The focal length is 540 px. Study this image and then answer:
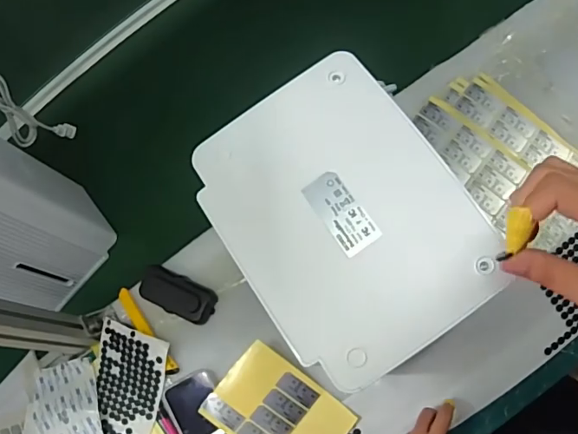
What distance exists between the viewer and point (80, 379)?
701 mm

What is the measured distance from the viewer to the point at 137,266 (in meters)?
0.72

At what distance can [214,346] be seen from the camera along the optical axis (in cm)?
67.6

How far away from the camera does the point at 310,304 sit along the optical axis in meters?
0.32

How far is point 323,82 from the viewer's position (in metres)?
0.35

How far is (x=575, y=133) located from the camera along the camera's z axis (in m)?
0.66

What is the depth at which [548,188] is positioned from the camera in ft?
0.81

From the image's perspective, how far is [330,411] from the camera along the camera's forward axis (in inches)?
24.45

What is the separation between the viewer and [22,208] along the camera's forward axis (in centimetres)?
63.9
